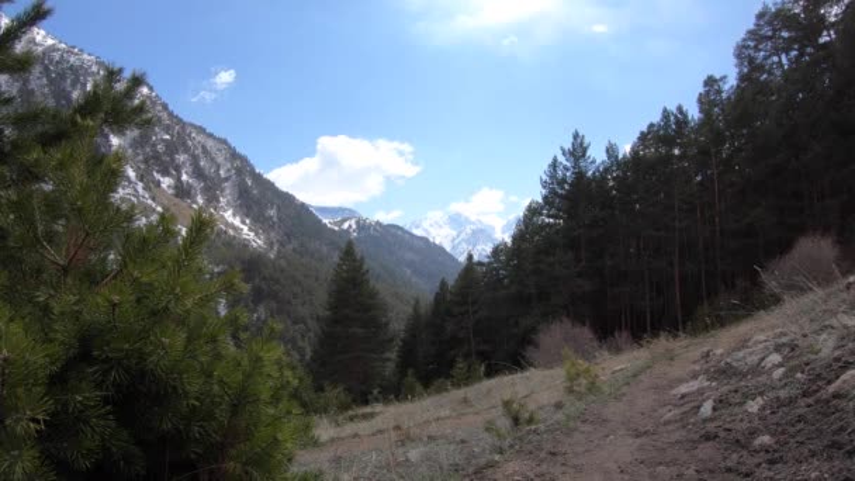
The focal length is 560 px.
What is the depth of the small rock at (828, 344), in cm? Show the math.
Endpoints: (832, 334), (823, 357)
Actual size ≈ 18.5 cm
Size in pixels = sqrt((832 - 823)^2 + (357 - 334)^2) = 25 px
Depth = focal length * actual size / size in pixels = 560 * 18.5 / 25 = 414.4 cm
